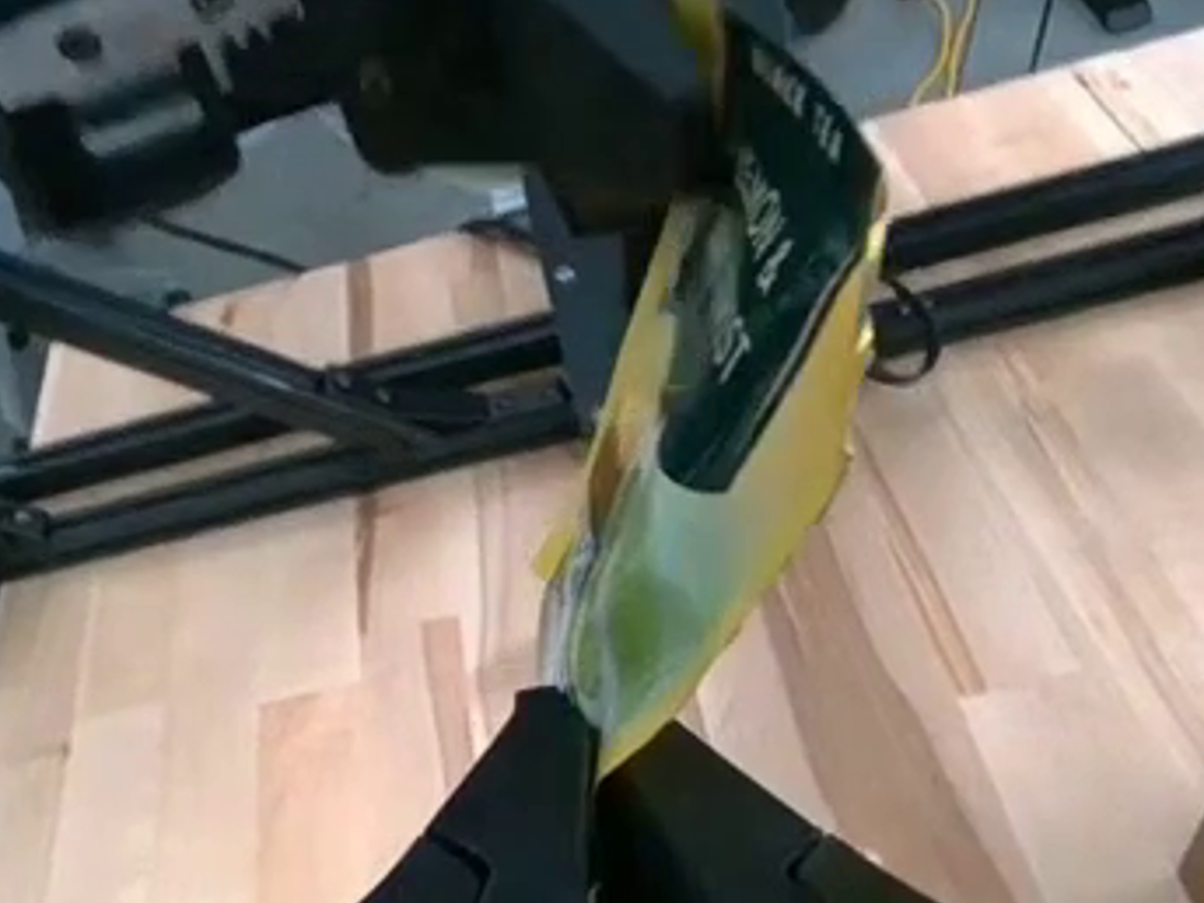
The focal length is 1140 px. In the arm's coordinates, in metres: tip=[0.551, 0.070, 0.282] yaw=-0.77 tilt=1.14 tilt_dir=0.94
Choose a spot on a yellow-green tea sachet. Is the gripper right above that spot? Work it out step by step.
Yellow-green tea sachet: at (729, 327)
Going straight down, the gripper lands at: (598, 733)
Gap right in the picture ≈ 0.019 m
Gap up in the picture ≈ 0.020 m
Picture right, in the arm's axes = (cos(yaw), sin(yaw)) = (cos(-0.77), sin(-0.77)) = (0.718, -0.696)
Picture up, in the arm's axes = (-sin(yaw), cos(yaw)) = (0.696, 0.718)
Move = gap right × picture right + gap up × picture up = 0.019 × (0.718, -0.696) + 0.020 × (0.696, 0.718) = (0.028, 0.001) m
Target = tip + move = (0.551, 0.070) + (0.028, 0.001) = (0.579, 0.071) m
Length of the move = √(0.028² + 0.001²) = 0.028 m
Lined up (within 0.02 m)? 0.028 ≥ 0.02, so no
